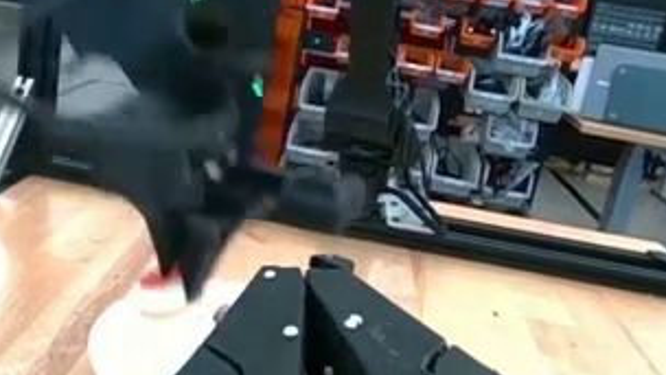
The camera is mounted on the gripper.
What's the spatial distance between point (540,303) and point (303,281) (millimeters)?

Around 623 mm.

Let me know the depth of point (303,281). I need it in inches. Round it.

The camera is 4 in from point (303,281).

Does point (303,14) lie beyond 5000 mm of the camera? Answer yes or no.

no

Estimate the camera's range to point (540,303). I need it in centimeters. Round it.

68 cm.

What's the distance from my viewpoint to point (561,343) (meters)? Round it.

Its depth is about 0.61 m.

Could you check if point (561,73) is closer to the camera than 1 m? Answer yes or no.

no

